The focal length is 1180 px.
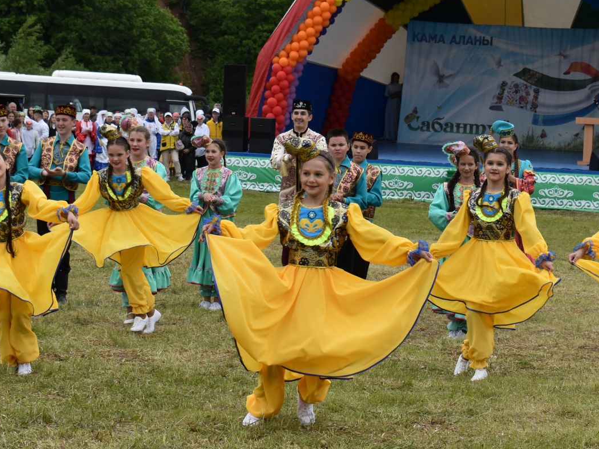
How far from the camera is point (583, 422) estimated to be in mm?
6875

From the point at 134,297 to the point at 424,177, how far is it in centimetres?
1261

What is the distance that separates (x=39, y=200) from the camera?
26.7ft

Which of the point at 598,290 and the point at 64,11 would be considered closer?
the point at 598,290

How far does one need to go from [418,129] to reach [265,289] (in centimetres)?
2200

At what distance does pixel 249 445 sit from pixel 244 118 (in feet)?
54.1

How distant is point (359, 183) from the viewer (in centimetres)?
998

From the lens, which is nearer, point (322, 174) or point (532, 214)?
point (322, 174)

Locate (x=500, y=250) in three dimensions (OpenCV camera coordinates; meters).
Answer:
(1.39, 0.18, 8.14)

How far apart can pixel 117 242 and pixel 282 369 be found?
327 centimetres

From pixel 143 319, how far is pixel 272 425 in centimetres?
339

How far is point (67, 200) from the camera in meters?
10.9

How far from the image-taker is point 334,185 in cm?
991

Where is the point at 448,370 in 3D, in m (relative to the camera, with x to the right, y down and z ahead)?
(1.08, 1.07, 8.56)

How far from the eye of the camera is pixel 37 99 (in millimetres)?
32852

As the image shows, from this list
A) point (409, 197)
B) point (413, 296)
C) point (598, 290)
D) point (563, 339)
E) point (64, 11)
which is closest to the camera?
point (413, 296)

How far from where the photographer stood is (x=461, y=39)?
2746 cm

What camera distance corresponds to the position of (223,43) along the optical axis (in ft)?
177

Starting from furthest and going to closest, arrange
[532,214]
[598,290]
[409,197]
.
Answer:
[409,197] > [598,290] > [532,214]

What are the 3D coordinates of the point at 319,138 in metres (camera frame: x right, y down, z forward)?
(0.17, -0.72, 9.86)

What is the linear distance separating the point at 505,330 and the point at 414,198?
11.4 metres

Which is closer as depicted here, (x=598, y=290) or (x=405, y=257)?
(x=405, y=257)

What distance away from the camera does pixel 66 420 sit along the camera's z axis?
21.9 ft
